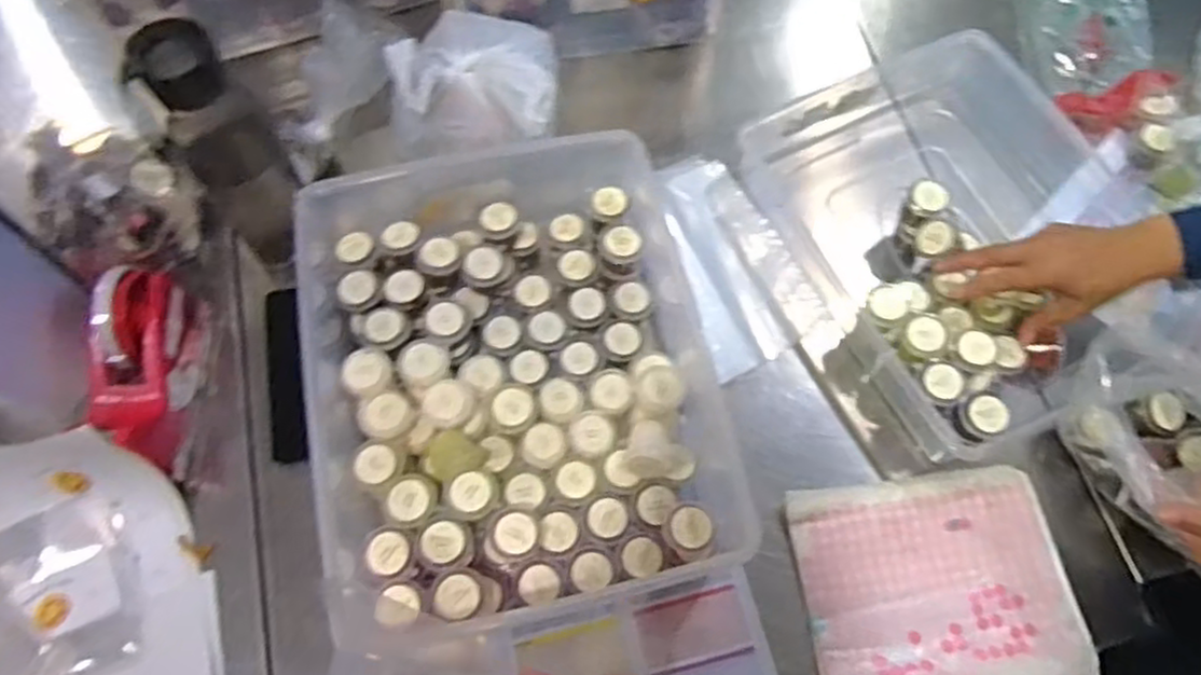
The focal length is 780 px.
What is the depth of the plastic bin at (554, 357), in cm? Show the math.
Edges: (469, 153), (547, 619)
Real size ≈ 38.5 cm
Apparent size = √((547 − 469)² + (619 − 153)²) = 472 px
Depth = focal length × real size ÷ apparent size = 780 × 38.5 ÷ 472 = 63.6 cm
